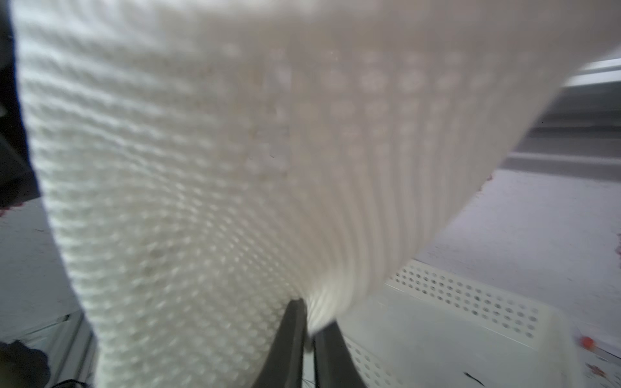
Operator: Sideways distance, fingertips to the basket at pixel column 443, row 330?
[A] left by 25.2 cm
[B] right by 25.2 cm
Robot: B
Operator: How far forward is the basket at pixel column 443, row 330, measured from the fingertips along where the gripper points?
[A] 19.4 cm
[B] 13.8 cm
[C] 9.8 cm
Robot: A
